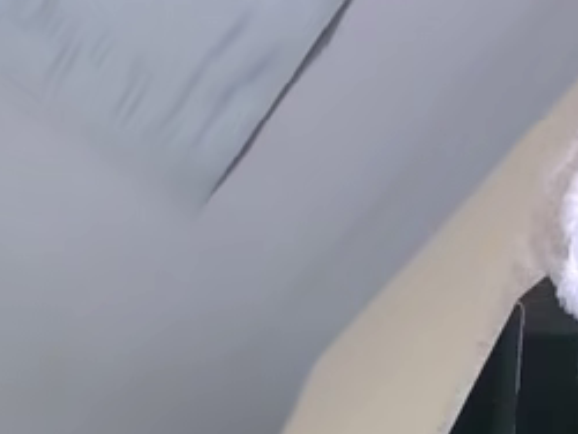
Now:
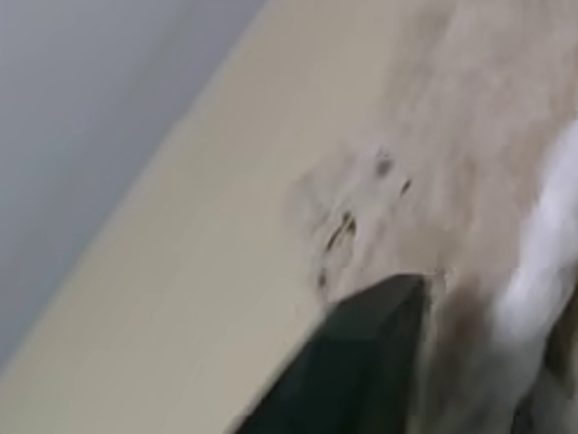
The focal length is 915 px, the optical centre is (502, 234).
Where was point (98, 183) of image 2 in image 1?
[445, 169]
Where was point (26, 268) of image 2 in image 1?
[366, 245]
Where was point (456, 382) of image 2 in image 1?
moved
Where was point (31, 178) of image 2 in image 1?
[384, 157]
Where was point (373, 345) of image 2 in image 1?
on the gripper
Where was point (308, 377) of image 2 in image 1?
on the gripper
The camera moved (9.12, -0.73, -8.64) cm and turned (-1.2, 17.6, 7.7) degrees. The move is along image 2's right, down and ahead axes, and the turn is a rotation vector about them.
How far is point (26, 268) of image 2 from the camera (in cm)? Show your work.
In image 1: (366, 245)
Lens distortion: too large to triangulate
Estimated depth ≈ 122.9 cm
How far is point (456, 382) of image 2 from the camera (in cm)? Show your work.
In image 1: it moved, so can't triangulate
Estimated depth ≈ 12.4 cm
